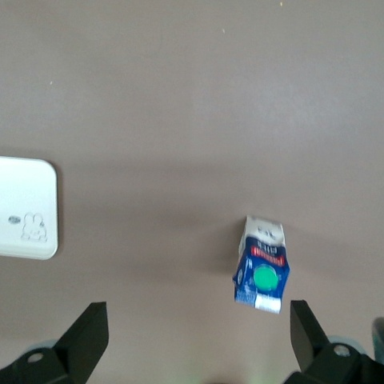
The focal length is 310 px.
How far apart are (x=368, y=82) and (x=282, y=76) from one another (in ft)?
0.534

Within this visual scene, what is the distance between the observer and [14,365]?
105mm

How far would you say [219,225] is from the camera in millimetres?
652

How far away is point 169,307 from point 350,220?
1.443ft

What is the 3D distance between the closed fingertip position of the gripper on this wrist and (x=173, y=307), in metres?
0.580

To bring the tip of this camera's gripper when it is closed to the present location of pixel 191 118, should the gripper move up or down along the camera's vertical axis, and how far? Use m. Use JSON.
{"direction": "up", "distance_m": 0.207}

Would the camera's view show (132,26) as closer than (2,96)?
Yes

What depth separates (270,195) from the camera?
0.624m

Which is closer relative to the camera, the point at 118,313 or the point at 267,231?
the point at 267,231

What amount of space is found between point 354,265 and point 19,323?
78.9 cm

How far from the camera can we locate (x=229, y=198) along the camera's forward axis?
63.8cm

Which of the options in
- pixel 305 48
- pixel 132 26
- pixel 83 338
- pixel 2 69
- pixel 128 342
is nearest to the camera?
pixel 83 338

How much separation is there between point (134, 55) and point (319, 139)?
0.396 metres

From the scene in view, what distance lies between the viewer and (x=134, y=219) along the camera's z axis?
0.679 meters

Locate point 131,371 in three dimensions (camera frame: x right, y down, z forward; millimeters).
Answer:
(-145, 432, 756)

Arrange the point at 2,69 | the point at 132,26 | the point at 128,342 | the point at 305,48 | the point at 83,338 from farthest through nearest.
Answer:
the point at 128,342 → the point at 2,69 → the point at 132,26 → the point at 305,48 → the point at 83,338

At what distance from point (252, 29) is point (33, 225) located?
613 millimetres

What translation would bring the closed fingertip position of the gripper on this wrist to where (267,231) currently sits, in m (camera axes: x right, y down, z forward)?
(0.138, 0.014, 0.408)

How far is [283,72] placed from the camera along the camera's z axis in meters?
0.575

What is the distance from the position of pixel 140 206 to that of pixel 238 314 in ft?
1.062

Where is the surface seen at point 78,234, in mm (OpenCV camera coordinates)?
(-248, 95, 705)

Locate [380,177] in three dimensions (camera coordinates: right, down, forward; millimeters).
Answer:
(374, -29, 581)

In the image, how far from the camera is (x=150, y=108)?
628mm

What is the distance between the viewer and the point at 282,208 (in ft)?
2.049

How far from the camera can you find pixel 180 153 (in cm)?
63.6

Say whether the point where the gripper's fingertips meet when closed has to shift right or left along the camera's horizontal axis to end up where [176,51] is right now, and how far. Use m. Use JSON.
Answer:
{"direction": "left", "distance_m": 0.033}

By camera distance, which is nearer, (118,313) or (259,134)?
(259,134)
